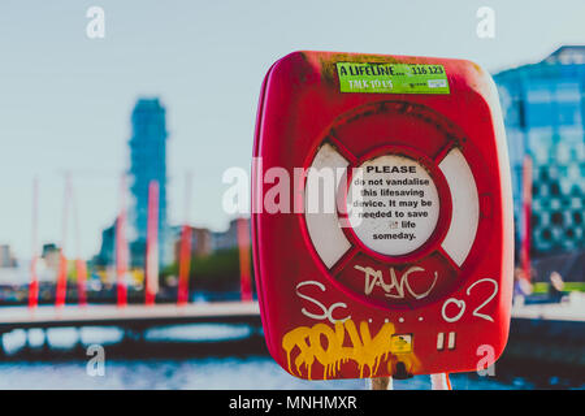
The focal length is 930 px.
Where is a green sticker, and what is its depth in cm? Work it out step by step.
Pixel: (391, 78)
Opposite edges: (338, 74), (447, 81)
Size in pixels = √((447 − 338)² + (81 − 74)²) = 109 px
Real size ≈ 27.7 cm
Depth = focal length × real size ÷ size in pixels = 930 × 27.7 ÷ 109 = 236.3 cm
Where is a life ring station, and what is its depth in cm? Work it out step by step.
Pixel: (382, 216)
Opposite edges: (372, 55), (393, 375)
Size in pixels = √((393 − 372)² + (375 − 55)²) = 321 px
Real size ≈ 80.8 cm
Depth = focal length × real size ÷ size in pixels = 930 × 80.8 ÷ 321 = 234.1 cm
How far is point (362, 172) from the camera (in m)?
2.323
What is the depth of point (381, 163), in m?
2.349
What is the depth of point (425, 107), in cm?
238.1
